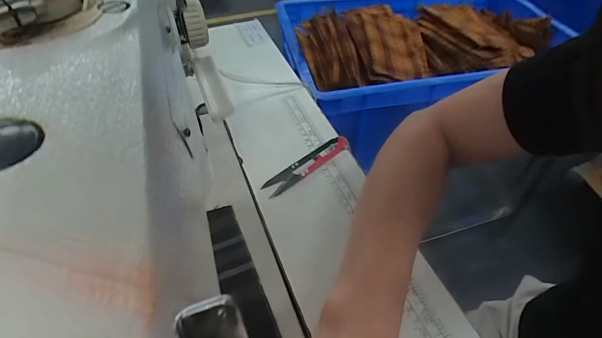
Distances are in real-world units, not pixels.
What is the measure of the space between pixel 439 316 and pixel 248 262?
0.153m

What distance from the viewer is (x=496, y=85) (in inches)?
12.04

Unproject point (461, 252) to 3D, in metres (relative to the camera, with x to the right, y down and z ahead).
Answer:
(0.530, 0.274, 1.233)

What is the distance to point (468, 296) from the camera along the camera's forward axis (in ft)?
3.945

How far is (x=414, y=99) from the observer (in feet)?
1.974

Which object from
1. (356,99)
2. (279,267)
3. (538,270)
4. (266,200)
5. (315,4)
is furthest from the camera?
(538,270)

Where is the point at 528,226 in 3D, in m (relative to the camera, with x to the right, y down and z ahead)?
(0.743, 0.189, 1.221)

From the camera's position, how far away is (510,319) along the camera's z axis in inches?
17.57

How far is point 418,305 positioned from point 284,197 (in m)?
0.150

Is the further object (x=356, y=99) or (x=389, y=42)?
(x=389, y=42)

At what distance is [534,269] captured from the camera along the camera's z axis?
3.938 ft

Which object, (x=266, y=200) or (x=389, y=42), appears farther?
(x=389, y=42)

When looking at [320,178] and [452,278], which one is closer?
[320,178]

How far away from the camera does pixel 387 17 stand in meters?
0.780

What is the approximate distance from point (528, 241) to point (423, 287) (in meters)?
1.141

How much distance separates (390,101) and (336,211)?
30.6 centimetres

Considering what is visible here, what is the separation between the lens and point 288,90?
478mm

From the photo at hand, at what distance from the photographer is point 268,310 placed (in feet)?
0.925

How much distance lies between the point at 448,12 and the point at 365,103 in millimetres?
355

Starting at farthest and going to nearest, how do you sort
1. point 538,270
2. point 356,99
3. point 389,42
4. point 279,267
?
point 538,270
point 389,42
point 356,99
point 279,267

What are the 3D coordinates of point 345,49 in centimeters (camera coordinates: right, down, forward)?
(7.6, -20.7, 64.9)

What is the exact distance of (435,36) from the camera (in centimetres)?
73.1

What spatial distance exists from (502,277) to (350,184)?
109.2cm
